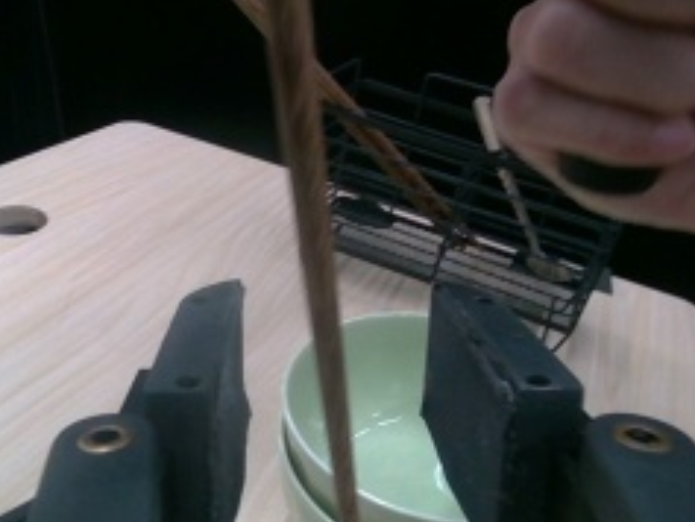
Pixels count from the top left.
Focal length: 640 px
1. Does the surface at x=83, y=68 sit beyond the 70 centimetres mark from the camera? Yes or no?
yes
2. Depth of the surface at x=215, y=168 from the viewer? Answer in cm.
62.7 centimetres
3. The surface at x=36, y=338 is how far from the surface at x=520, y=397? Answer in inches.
14.1 inches
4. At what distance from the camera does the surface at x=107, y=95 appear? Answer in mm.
1479 millimetres
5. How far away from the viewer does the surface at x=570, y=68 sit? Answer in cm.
15.1 centimetres
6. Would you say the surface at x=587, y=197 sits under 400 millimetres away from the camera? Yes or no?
yes
